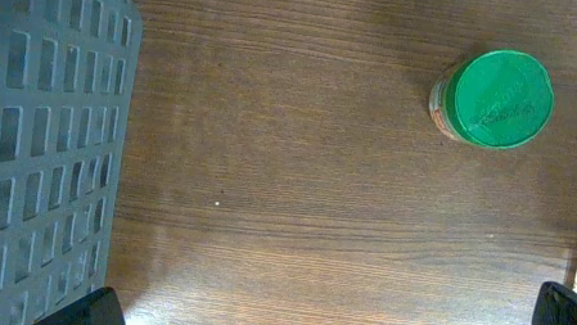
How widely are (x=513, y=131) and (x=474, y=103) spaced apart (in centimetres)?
3.2

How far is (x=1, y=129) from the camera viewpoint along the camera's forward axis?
0.721 feet

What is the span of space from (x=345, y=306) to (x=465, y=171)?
16.3 cm

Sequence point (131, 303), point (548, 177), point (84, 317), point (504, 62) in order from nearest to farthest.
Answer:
1. point (84, 317)
2. point (504, 62)
3. point (548, 177)
4. point (131, 303)

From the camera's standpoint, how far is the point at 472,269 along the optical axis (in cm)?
35.9

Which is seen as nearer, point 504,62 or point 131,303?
point 504,62

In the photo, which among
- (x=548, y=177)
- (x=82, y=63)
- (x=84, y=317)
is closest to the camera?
(x=84, y=317)

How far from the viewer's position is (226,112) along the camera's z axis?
1.223 ft

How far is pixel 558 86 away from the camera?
0.33 m

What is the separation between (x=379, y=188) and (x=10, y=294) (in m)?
0.27

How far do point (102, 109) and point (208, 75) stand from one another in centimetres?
9.0

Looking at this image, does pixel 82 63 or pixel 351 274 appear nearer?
pixel 82 63

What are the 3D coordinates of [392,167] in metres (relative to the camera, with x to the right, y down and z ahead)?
(0.092, 0.005, 0.359)

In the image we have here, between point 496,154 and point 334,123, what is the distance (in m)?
0.14

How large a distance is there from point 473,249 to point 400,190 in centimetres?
8.5

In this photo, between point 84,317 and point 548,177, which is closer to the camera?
point 84,317

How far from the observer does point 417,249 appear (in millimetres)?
364

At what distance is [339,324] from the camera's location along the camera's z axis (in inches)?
14.95

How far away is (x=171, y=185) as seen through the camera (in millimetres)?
386

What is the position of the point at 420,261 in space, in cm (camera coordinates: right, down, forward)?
(11.9, 8.9, 36.4)

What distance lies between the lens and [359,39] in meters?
0.35

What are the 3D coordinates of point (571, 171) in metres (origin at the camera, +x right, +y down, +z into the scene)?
(0.247, 0.008, 0.339)

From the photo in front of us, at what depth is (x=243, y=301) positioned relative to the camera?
1.276ft
